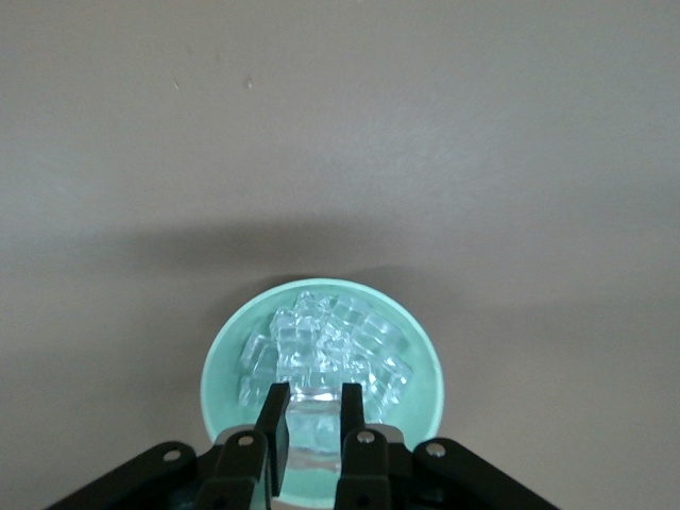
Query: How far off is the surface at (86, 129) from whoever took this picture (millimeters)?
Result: 258 mm
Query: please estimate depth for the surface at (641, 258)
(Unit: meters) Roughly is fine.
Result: 0.27 m
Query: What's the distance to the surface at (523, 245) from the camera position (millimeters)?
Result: 272 mm
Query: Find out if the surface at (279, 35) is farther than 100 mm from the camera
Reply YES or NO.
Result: YES
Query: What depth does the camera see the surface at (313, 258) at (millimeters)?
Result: 271 mm
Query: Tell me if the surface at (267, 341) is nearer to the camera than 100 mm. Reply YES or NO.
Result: NO
